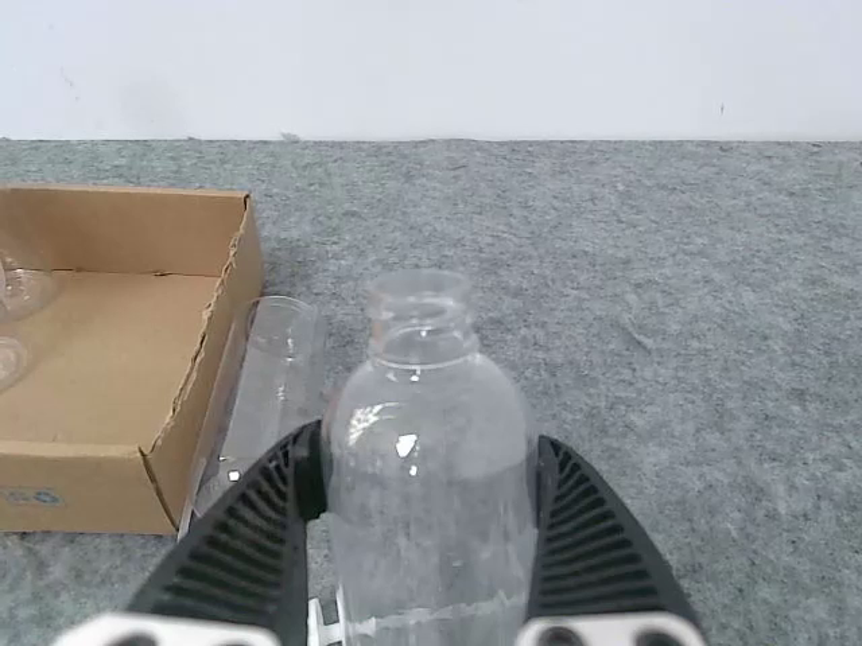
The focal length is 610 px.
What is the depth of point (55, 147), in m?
0.435
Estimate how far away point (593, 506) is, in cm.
10.1
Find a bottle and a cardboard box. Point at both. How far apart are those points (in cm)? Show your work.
Bottle: pixel (428, 443), depth ≈ 11.5 cm
Cardboard box: pixel (156, 265), depth ≈ 32.8 cm
Difference in the image plane ≈ 16.1 cm
Depth difference = 32.8 - 11.5 = 21.3 cm
Straight-line distance = √(difference in the image plane² + depth difference²) = √(16.1² + 21.3²) = 26.7 cm
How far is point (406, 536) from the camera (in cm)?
11.8
